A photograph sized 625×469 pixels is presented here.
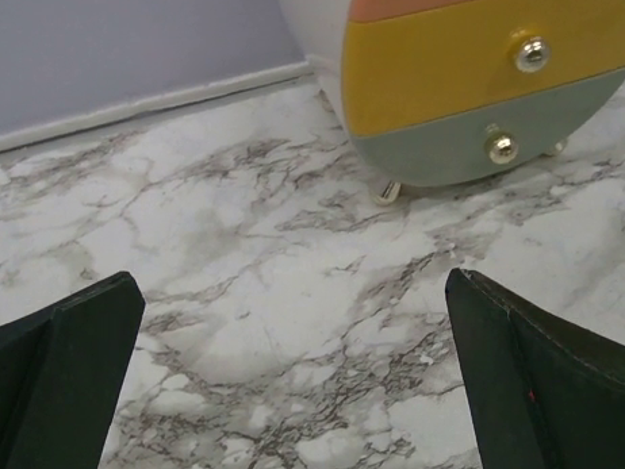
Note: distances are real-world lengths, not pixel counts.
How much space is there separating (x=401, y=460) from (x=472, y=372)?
206 mm

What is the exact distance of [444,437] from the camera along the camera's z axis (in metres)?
0.32

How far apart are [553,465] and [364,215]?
1.109 feet

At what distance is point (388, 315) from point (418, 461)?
3.77 inches

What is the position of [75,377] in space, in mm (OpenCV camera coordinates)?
(-48, 29, 109)

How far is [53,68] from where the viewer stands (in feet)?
1.57

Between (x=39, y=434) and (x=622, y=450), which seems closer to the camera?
(x=622, y=450)

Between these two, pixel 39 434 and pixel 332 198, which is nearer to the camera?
pixel 39 434

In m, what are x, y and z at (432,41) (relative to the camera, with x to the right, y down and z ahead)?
(0.068, -0.110, 0.297)

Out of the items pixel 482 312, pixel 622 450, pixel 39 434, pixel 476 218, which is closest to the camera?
pixel 622 450

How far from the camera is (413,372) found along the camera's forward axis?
34.3cm

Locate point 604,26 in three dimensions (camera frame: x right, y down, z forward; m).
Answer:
(0.186, -0.133, 0.328)

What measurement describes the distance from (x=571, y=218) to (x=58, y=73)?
46.2 cm

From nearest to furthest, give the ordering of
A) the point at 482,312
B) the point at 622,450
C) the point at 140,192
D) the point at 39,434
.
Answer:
the point at 622,450, the point at 39,434, the point at 482,312, the point at 140,192

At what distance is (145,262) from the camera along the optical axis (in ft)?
1.34

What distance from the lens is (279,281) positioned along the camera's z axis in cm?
39.0

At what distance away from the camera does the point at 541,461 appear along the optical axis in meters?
0.09

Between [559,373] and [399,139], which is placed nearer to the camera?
[559,373]

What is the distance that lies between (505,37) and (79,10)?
351 millimetres

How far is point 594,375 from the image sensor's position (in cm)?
7.7

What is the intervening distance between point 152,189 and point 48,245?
0.09 m

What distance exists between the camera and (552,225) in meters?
0.40

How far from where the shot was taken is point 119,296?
13.3 centimetres
